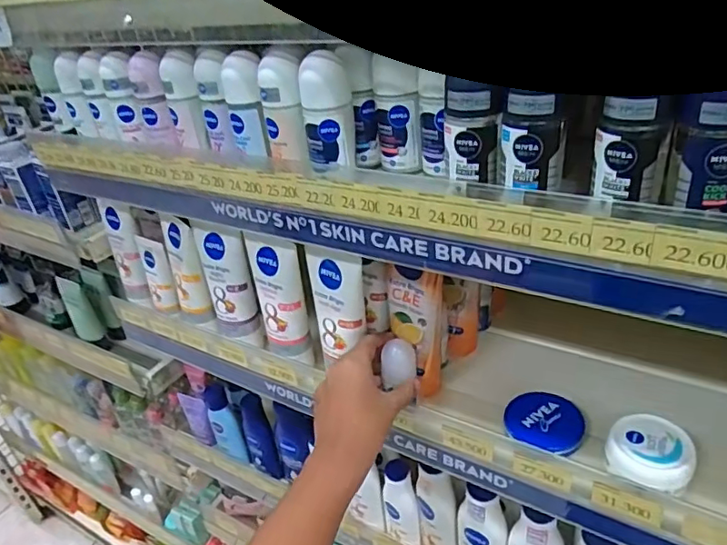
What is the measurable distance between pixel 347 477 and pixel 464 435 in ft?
0.461

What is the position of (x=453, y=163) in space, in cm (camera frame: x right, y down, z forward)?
(6.1, -7.4, 37.5)

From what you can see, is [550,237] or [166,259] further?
[166,259]

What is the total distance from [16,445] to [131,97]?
5.652 feet

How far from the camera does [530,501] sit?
1.732ft

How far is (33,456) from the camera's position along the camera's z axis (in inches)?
70.16

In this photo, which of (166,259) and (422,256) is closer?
(422,256)

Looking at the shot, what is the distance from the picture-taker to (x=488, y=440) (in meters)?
0.512

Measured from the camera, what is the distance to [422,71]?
1.349 ft

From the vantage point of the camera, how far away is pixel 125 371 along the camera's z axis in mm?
908

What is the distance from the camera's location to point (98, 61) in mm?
542

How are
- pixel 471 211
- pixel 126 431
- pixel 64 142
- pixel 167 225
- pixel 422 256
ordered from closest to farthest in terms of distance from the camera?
1. pixel 471 211
2. pixel 422 256
3. pixel 64 142
4. pixel 167 225
5. pixel 126 431

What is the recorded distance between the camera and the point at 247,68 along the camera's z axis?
0.437 m

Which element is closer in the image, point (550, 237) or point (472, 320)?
point (550, 237)

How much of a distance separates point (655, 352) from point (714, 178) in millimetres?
388

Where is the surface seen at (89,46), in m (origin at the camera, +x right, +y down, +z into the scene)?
(-0.273, -0.225, 0.546)

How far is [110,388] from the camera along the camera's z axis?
109.5 cm

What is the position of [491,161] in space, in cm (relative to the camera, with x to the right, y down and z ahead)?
(8.6, -7.5, 37.1)

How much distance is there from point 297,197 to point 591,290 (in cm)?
24.2

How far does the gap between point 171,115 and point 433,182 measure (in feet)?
0.898

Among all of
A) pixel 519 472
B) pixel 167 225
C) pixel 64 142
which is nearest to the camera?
pixel 519 472

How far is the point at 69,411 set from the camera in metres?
1.268

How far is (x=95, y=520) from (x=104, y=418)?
0.726 m
